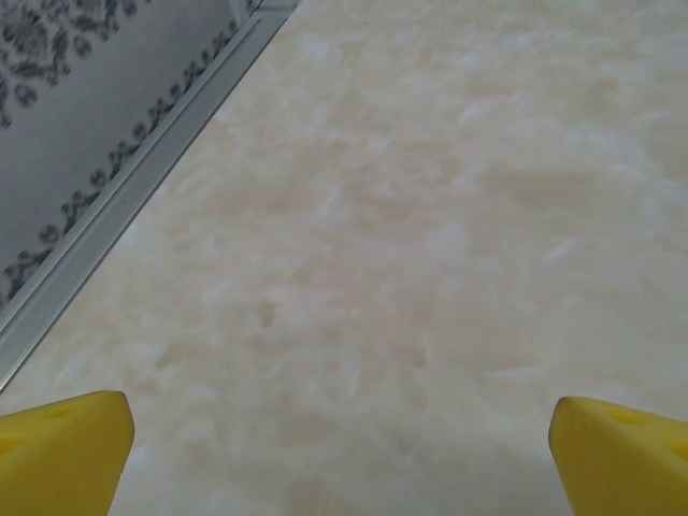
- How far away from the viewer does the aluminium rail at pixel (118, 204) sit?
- 301 mm
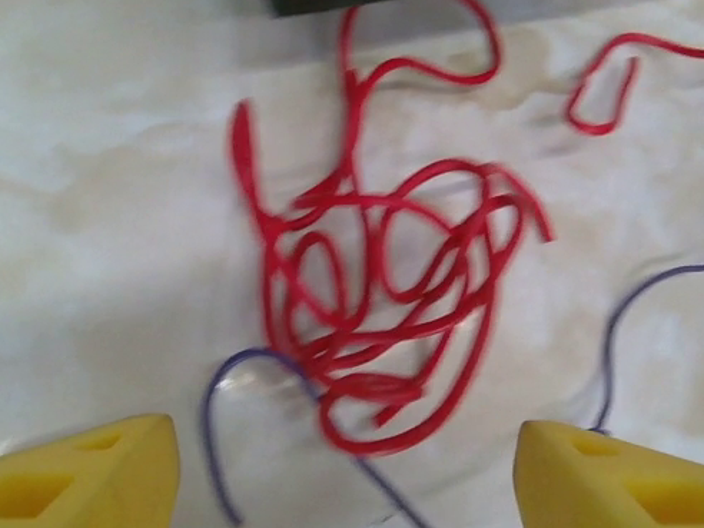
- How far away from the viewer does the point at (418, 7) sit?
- 161 mm
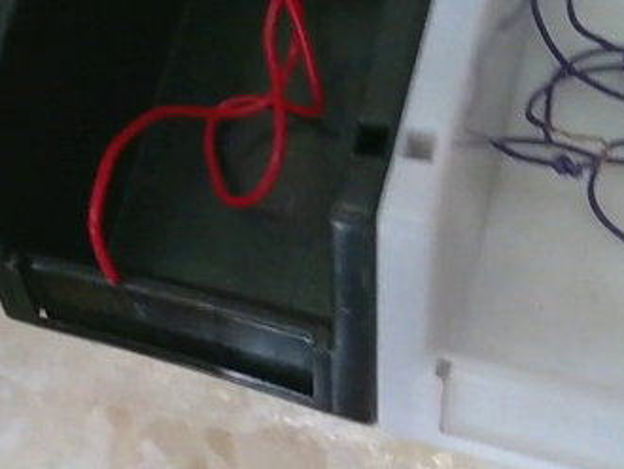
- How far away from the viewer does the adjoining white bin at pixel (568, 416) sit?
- 165 mm
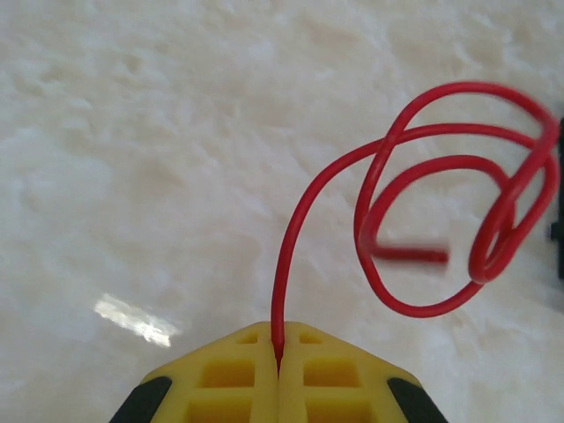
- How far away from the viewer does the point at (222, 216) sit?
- 206 mm
